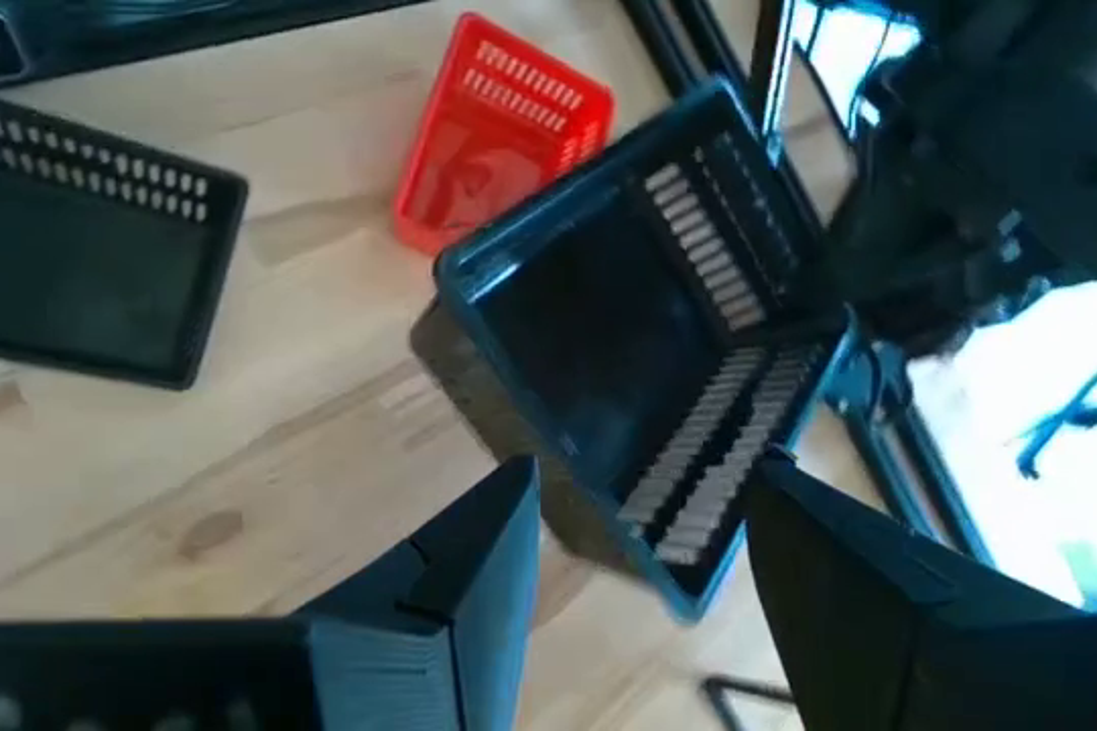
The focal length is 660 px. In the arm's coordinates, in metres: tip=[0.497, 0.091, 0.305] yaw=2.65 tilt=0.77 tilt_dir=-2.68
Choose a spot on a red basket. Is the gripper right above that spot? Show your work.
Red basket: pixel (521, 112)
Spot straight below the gripper: (333, 516)
Error right in the picture ≈ 0.096 m
Error up in the picture ≈ 0.277 m
Picture right, in the arm's axes = (cos(yaw), sin(yaw)) = (cos(2.65), sin(2.65)) = (-0.882, 0.472)
Picture up, in the arm's axes = (-sin(yaw), cos(yaw)) = (-0.472, -0.882)
Move = error right × picture right + error up × picture up = 0.096 × (-0.882, 0.472) + 0.277 × (-0.472, -0.882) = (-0.215, -0.199) m
Target = tip + move = (0.497, 0.091) + (-0.215, -0.199) = (0.282, -0.108) m
Length of the move = √((-0.215)² + (-0.199)²) = 0.293 m
Lined up (within 0.02 m)? 0.293 ≥ 0.02, so no
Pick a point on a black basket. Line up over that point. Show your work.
Black basket: pixel (82, 224)
Spot straight below the gripper: (333, 516)
Error right in the picture ≈ -0.138 m
Error up in the picture ≈ 0.144 m
Picture right, in the arm's axes = (cos(yaw), sin(yaw)) = (cos(2.65), sin(2.65)) = (-0.882, 0.472)
Picture up, in the arm's axes = (-sin(yaw), cos(yaw)) = (-0.472, -0.882)
Move = error right × picture right + error up × picture up = -0.138 × (-0.882, 0.472) + 0.144 × (-0.472, -0.882) = (0.054, -0.192) m
Target = tip + move = (0.497, 0.091) + (0.054, -0.192) = (0.551, -0.101) m
Length of the move = √(0.054² + (-0.192)²) = 0.199 m
Lined up before moving (within 0.02 m)? 0.199 ≥ 0.02, so no
